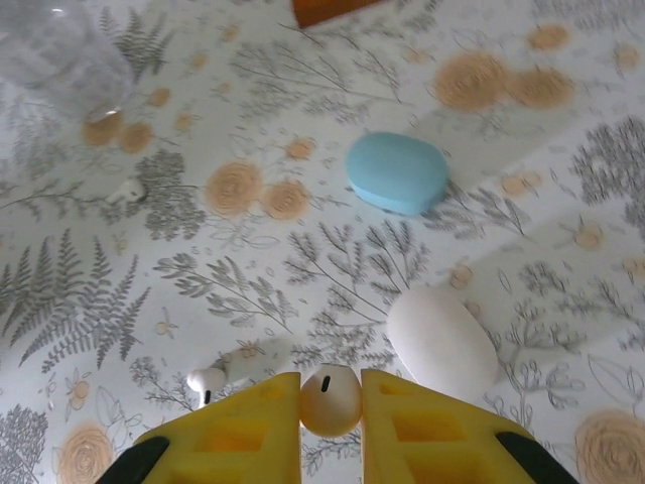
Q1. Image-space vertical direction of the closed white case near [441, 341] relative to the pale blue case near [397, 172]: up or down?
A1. down

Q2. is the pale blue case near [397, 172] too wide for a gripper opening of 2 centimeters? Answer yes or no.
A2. yes

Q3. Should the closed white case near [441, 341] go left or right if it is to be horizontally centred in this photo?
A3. left

